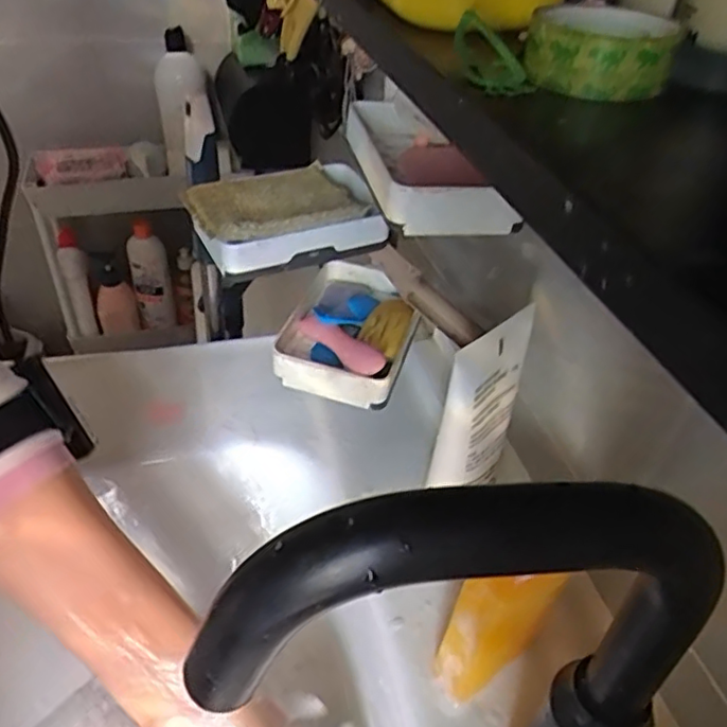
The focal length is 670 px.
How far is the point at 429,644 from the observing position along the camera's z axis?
387 mm

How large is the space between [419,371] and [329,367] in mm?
131

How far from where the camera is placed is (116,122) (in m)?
1.100

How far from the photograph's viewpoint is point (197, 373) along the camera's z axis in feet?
1.856

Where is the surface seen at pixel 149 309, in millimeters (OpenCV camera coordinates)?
(-392, -98, 1225)

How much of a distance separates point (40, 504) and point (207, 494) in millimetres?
180

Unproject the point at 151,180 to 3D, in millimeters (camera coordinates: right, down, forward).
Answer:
(-341, -293, 1070)

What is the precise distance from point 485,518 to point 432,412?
14.43 inches

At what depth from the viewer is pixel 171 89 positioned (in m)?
1.033

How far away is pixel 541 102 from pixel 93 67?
1.107 m

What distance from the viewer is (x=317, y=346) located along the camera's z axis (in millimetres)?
476

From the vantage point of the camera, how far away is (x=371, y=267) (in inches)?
21.34

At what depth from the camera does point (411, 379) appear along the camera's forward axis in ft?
1.806

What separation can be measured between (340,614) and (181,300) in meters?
0.894

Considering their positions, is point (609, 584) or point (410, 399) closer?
point (609, 584)

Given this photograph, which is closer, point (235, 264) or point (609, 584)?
point (609, 584)

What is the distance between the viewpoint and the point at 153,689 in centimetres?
35.9

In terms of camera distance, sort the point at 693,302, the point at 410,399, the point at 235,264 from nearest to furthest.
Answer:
the point at 693,302, the point at 235,264, the point at 410,399

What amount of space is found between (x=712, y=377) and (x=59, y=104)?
1215mm

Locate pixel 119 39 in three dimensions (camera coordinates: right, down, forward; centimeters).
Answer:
(-39.9, -52.9, 108.9)

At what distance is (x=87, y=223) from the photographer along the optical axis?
3.790ft

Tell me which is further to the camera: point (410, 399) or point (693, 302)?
point (410, 399)

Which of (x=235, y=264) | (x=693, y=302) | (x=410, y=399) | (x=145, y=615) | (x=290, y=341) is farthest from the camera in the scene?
(x=410, y=399)
